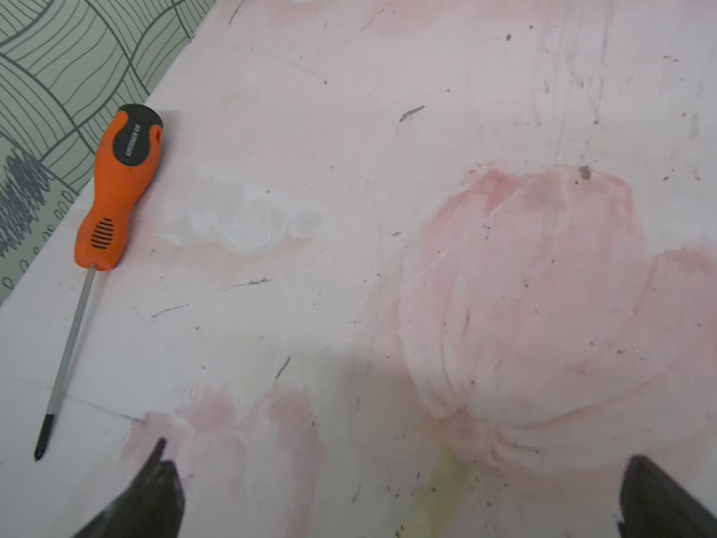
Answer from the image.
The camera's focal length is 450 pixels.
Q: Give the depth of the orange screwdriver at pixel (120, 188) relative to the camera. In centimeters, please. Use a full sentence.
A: The depth of the orange screwdriver at pixel (120, 188) is 22.7cm.
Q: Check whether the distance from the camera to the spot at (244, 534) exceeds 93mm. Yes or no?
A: yes
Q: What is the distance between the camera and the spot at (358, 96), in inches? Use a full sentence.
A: The spot at (358, 96) appears at a camera distance of 8.9in.
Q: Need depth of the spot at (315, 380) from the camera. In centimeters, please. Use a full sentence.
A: The spot at (315, 380) appears at a camera distance of 16.6cm.
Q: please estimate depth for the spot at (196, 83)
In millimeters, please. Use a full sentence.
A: The spot at (196, 83) has a depth from the camera of 277mm.
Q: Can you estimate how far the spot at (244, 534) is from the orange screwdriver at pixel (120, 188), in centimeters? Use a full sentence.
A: From the orange screwdriver at pixel (120, 188) to the spot at (244, 534) it is 15.7cm.
